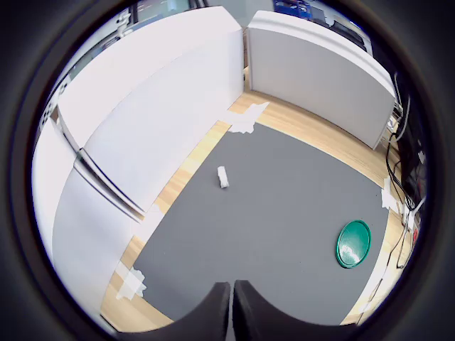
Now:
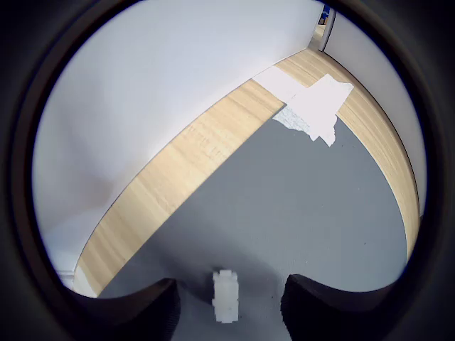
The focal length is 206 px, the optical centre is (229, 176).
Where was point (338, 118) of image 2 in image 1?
[255, 122]
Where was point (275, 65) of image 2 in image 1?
[227, 109]
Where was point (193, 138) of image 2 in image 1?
[203, 143]
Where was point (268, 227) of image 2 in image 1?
[231, 160]
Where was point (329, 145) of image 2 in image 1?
[250, 133]
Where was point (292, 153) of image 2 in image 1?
[236, 139]
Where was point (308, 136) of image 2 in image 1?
[241, 132]
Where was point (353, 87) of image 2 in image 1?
[269, 103]
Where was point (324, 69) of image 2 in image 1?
[252, 101]
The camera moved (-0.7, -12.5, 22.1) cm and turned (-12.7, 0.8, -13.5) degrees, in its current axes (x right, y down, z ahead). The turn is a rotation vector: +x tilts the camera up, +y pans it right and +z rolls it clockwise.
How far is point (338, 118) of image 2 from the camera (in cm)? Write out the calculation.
In image 1: (255, 122)
Lens distortion: too large to triangulate
Depth ≈ 12.7 cm
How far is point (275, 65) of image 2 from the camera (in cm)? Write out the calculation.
In image 1: (227, 109)
Lens distortion: too large to triangulate
Depth ≈ 14.1 cm
